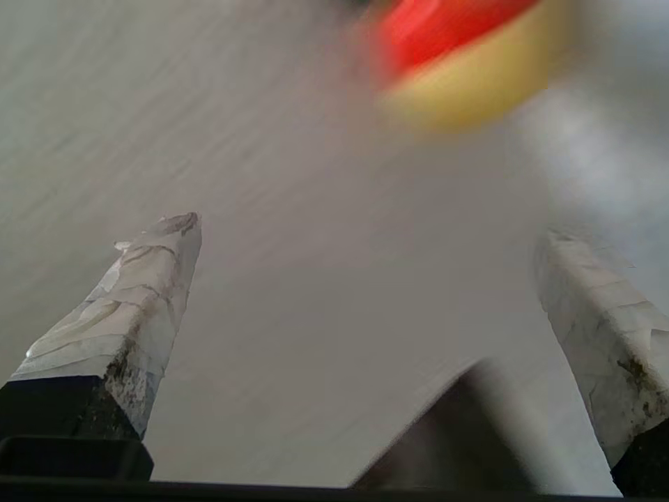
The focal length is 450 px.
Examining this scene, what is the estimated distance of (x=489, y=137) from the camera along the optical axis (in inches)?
6.93

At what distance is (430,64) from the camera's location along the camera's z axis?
0.501ft

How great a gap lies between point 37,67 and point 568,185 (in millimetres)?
198

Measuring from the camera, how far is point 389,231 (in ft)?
0.559

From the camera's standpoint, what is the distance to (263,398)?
16.7cm

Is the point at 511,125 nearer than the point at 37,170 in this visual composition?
No

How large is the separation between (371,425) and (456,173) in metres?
0.109

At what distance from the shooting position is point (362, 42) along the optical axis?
148 millimetres

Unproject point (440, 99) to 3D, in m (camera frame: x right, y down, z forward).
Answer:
(0.037, -0.053, 0.158)

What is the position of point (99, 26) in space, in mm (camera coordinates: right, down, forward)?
(-63, -60, 119)

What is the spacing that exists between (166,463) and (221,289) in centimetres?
6.7

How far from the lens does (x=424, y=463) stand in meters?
0.209

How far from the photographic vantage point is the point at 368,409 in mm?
187

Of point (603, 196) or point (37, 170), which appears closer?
point (37, 170)

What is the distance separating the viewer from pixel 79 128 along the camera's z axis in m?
0.123

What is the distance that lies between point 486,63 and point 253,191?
8.8 cm

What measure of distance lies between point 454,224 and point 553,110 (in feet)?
0.204

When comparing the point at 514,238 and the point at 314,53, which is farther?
the point at 514,238

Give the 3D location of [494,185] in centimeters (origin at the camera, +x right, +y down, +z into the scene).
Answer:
(6.4, -2.7, 18.3)

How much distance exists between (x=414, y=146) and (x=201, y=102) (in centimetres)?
7.5

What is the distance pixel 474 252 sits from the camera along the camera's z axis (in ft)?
0.616
